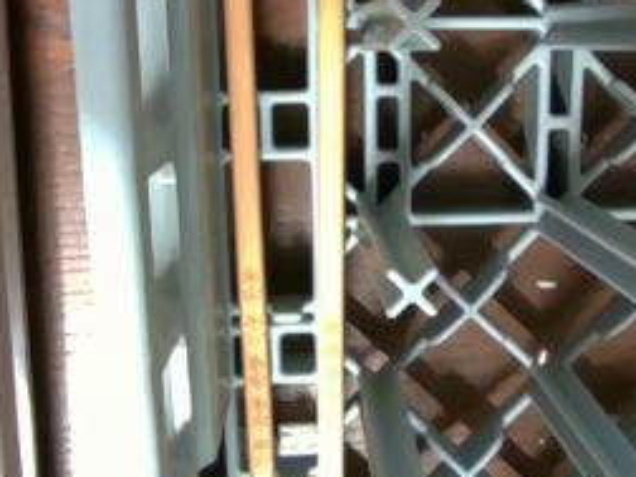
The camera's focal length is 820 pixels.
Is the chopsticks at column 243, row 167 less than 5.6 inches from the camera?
No.
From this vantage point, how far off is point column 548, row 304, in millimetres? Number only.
260
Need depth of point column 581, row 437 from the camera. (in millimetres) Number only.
206
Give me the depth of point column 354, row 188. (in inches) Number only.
9.4
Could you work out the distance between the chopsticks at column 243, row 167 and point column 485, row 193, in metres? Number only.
0.072
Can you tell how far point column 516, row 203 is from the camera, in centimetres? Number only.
23.9
